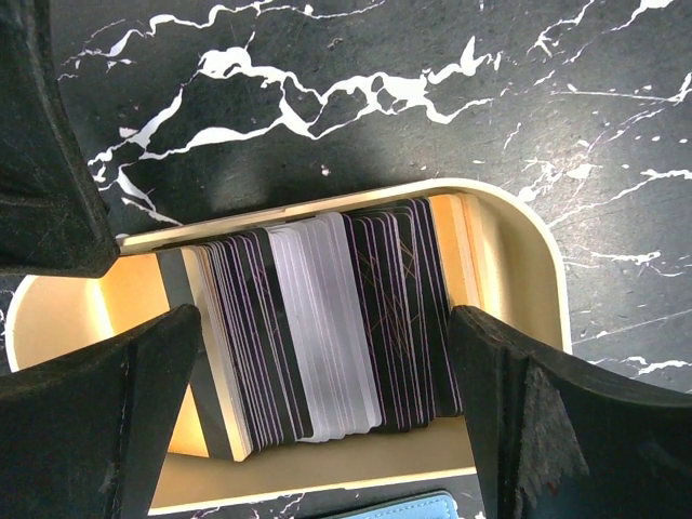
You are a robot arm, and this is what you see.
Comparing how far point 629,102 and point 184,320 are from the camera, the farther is point 629,102.
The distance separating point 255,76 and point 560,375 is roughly 149 mm.
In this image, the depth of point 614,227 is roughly 171 mm.
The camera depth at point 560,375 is 82 mm.
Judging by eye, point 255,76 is 167 mm from the camera.
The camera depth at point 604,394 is 67 mm.
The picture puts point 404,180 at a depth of 172 mm.
